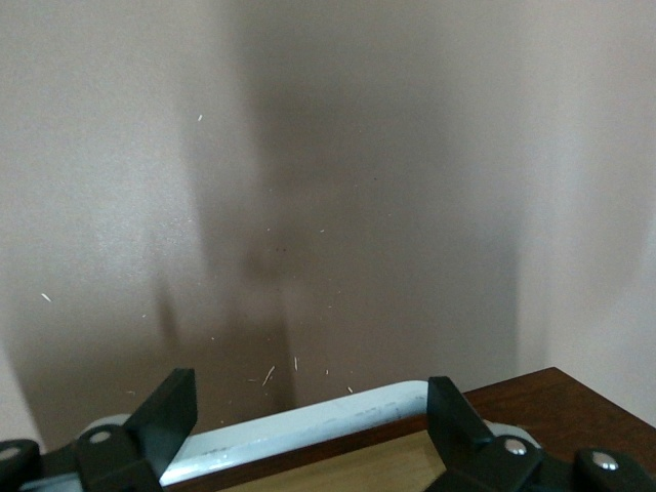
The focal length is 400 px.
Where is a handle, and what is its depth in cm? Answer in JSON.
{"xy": [308, 423], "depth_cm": 13.5}
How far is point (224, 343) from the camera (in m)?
0.27
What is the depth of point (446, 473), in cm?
8.8
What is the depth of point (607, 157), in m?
0.31
